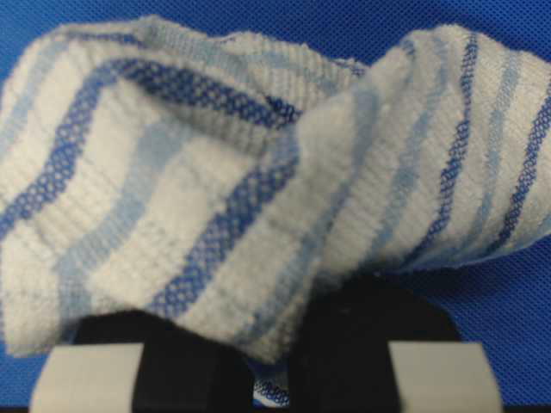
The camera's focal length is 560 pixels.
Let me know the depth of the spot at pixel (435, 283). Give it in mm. 171
